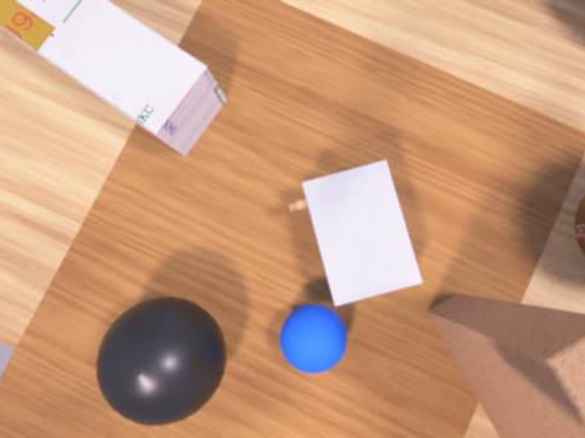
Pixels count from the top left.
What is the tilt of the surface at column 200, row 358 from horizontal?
52°

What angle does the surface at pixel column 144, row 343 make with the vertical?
67°

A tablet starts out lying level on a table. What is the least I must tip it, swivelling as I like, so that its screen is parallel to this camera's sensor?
9°

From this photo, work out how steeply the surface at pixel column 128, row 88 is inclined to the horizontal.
0°

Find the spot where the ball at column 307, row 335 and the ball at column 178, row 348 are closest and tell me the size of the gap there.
31 millimetres

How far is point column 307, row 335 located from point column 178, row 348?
69 millimetres

